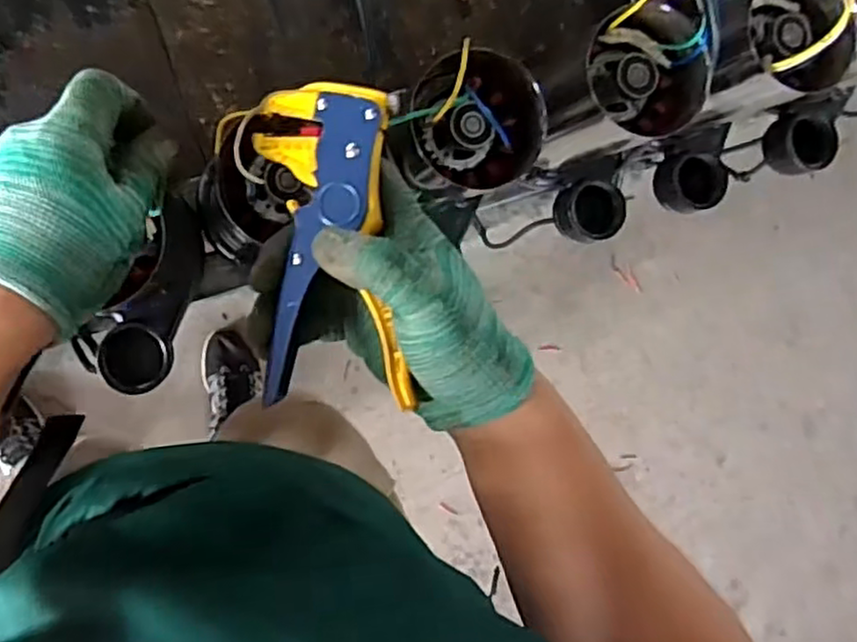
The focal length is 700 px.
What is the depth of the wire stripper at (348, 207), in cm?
36.5
